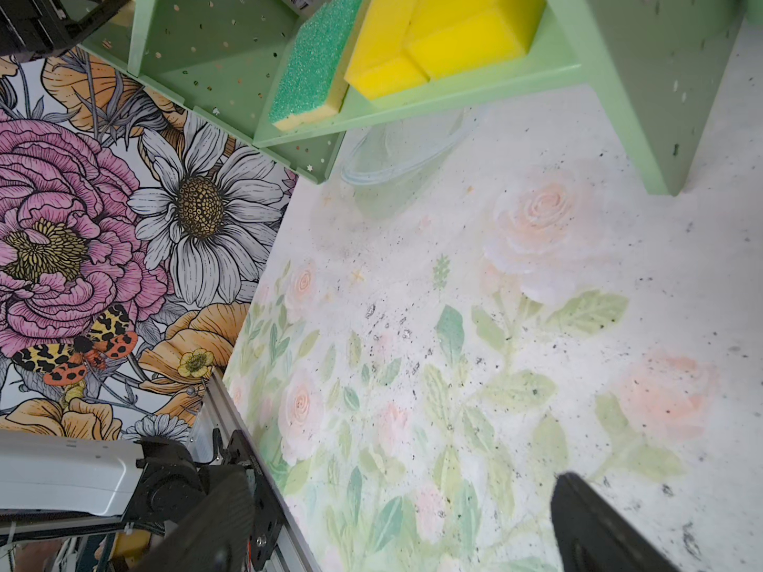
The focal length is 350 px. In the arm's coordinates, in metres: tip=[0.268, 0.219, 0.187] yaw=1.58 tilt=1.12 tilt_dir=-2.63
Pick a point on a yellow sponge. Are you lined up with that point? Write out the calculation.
Yellow sponge: at (476, 17)
Spot straight below the gripper: (611, 477)
Error right in the image ≈ 0.033 m, ignoring height (the point only appears left of the landing spot because of the viewpoint)
Error up in the image ≈ 0.185 m
Image right, in the arm's axes = (cos(yaw), sin(yaw)) = (cos(1.58), sin(1.58)) = (-0.009, 1.000)
Image up, in the arm's axes = (-sin(yaw), cos(yaw)) = (-1.000, -0.009)
Move = error right × image right + error up × image up = 0.033 × (-0.009, 1.000) + 0.185 × (-1.000, -0.009) = (-0.185, 0.031) m
Target = tip + move = (0.268, 0.219) + (-0.185, 0.031) = (0.083, 0.250) m
Distance to move = √((-0.185)² + 0.031²) = 0.188 m
Lined up (within 0.02 m)? 0.188 ≥ 0.02, so no
